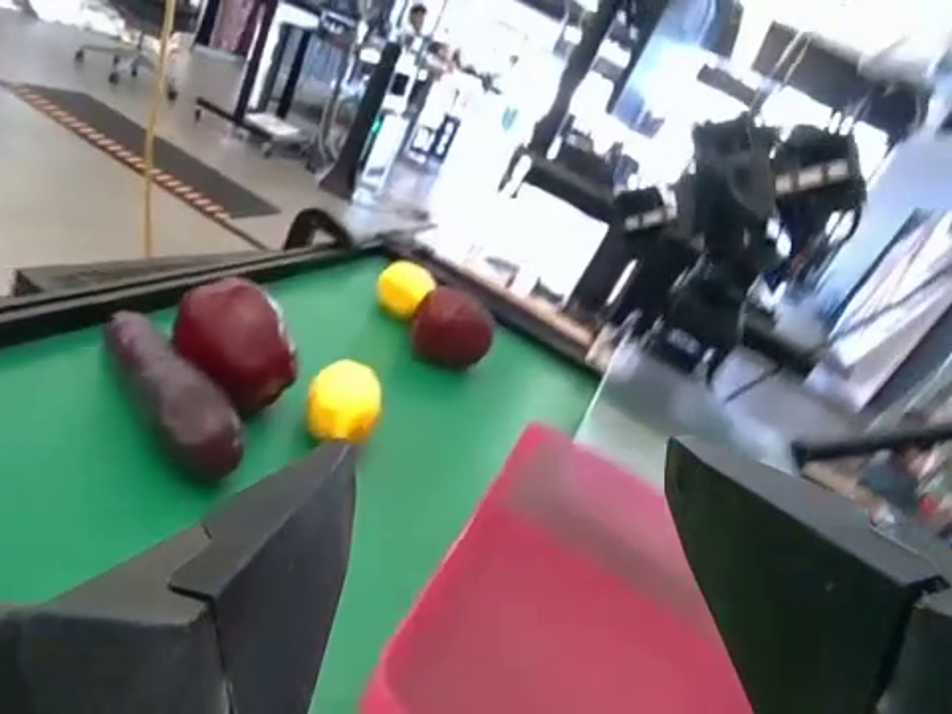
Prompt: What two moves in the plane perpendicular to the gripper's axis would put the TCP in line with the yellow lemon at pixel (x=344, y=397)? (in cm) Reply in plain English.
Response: It's 7.6 centimeters left and 10.2 centimeters down in the gripper's frame.

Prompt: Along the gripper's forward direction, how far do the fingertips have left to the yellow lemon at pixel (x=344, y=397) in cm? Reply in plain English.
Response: That'd be 27.5 centimeters.

